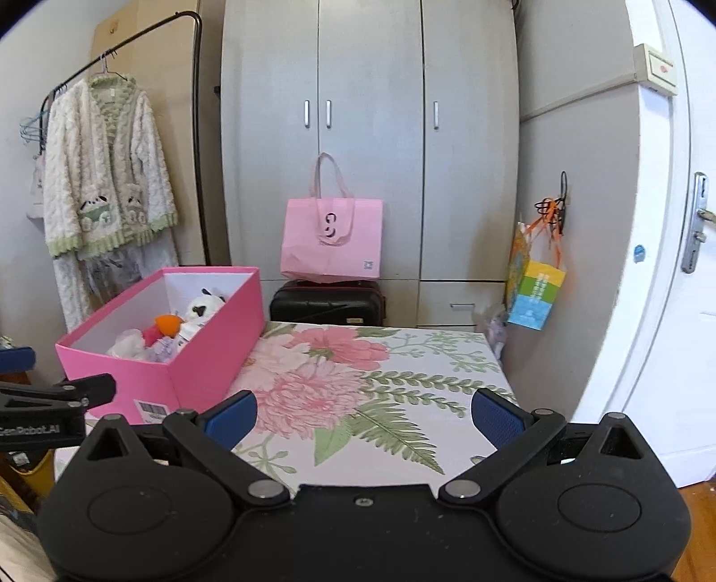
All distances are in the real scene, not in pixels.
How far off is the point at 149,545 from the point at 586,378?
810 mm

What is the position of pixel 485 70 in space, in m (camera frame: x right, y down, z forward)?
(0.421, -0.851, 0.855)

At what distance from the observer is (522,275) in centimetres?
78.0

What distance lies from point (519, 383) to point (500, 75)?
1.079 meters

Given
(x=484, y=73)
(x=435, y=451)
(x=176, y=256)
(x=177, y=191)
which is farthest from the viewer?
(x=176, y=256)

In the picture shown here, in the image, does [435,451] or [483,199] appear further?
[483,199]

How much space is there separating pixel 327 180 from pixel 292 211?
0.163 meters

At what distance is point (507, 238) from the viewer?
3.709 feet

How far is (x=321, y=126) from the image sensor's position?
3.172 ft

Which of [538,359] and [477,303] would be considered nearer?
[538,359]

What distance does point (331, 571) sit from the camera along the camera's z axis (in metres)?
0.038

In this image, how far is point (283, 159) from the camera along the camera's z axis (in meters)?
1.016

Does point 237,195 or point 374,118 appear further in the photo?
point 237,195

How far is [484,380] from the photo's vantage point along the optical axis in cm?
44.1

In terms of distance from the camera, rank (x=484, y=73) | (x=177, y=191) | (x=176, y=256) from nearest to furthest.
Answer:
(x=484, y=73) → (x=177, y=191) → (x=176, y=256)

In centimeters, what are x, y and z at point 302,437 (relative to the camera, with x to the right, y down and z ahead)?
(-6.6, 13.1, 34.6)

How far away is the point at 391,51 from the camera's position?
0.842 m

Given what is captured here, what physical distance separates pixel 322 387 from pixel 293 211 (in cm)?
76.8

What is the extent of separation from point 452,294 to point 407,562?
49.14 inches

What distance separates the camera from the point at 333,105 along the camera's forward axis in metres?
0.936

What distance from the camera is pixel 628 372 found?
1.899 feet

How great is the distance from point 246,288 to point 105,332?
23.3 centimetres

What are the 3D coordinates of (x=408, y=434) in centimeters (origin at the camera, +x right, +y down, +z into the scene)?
(5.1, 12.9, 35.1)
